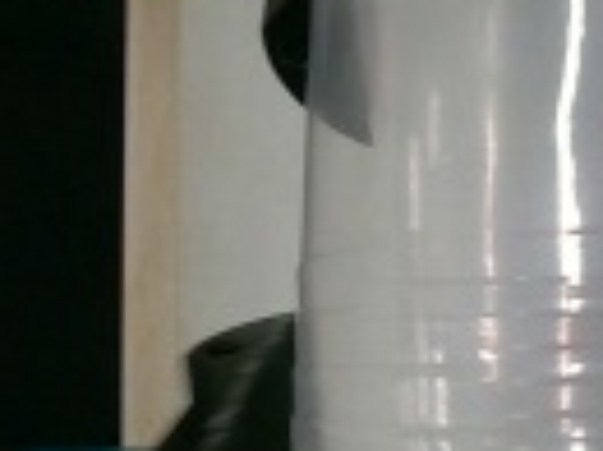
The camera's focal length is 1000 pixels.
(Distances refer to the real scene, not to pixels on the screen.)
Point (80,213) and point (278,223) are 17.9 centimeters apart.
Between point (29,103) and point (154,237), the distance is 19.7 centimeters.
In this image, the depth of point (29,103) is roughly 41.7 centimeters.
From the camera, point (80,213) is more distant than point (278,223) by 16.3 centimeters.
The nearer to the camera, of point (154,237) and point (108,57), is point (154,237).
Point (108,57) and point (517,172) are 36.5 centimeters apart.
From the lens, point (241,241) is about 23.4 centimeters away.
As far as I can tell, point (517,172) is 7.4 centimeters from the camera.
